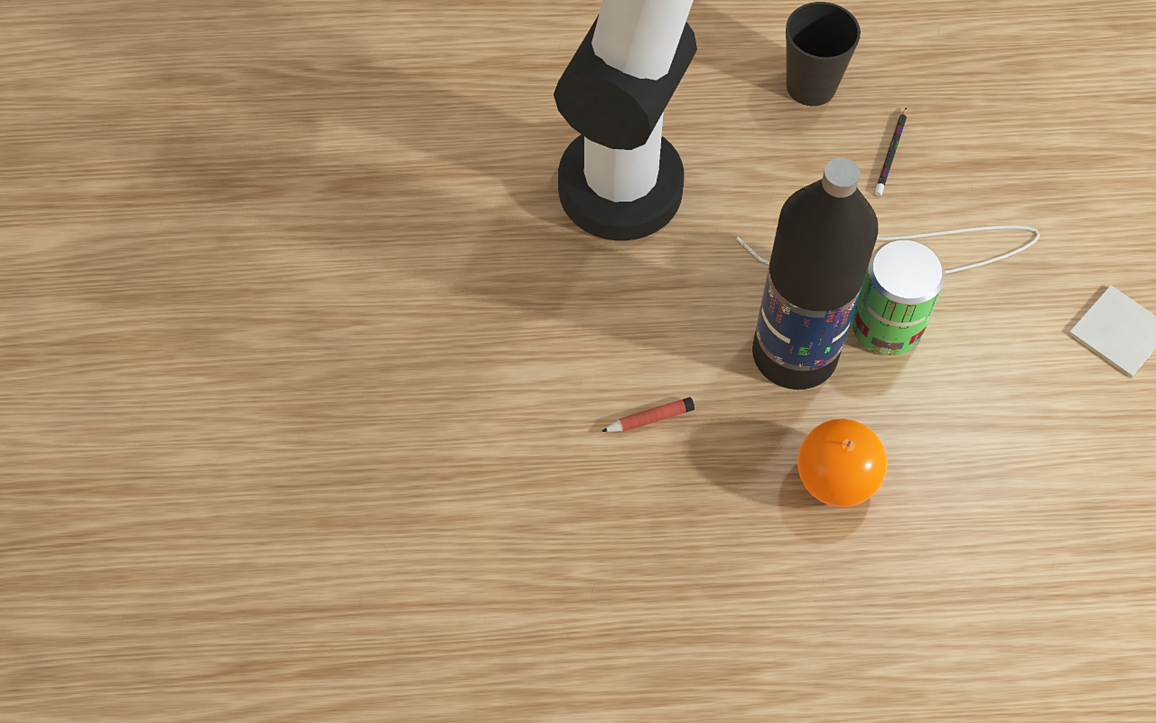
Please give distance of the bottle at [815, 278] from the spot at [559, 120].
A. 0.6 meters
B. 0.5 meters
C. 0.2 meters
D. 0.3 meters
B
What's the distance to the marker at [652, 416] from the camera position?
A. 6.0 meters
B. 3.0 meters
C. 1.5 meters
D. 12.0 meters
C
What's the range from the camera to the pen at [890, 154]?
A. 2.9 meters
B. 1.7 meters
B
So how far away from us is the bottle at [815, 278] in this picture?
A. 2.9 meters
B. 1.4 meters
B
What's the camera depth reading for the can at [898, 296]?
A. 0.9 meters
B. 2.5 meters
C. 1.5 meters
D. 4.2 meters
C
